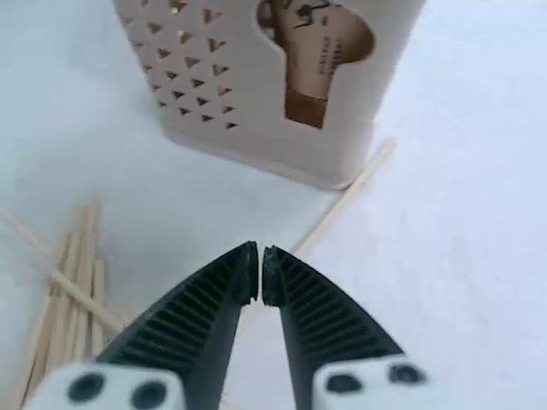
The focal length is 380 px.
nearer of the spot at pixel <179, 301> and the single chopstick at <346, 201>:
spot at pixel <179, 301>
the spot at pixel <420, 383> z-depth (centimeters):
7
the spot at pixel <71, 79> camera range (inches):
12
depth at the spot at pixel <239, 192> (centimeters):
25
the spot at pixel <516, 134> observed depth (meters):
0.28
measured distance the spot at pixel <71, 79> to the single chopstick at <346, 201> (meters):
0.23
